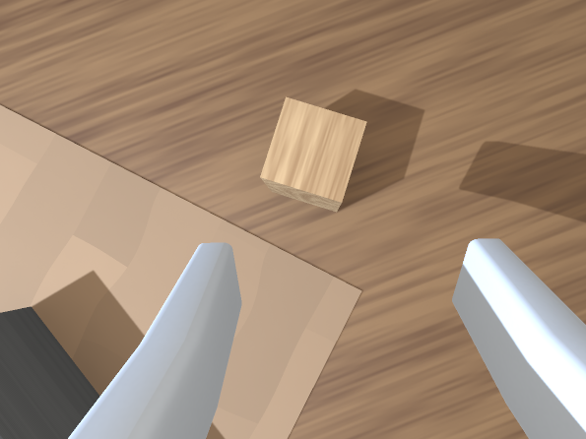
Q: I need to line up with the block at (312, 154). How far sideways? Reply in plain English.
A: 0.8 cm left, approximately.
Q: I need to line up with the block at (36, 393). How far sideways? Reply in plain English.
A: 15.2 cm left, approximately.
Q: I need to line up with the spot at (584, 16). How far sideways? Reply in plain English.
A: 16.6 cm right, approximately.
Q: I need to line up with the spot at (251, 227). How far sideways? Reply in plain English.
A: 4.7 cm left, approximately.
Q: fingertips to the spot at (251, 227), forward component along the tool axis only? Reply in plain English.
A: 10.9 cm in the pointing direction.
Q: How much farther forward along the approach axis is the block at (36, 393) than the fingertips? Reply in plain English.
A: That'd be 3.4 cm.
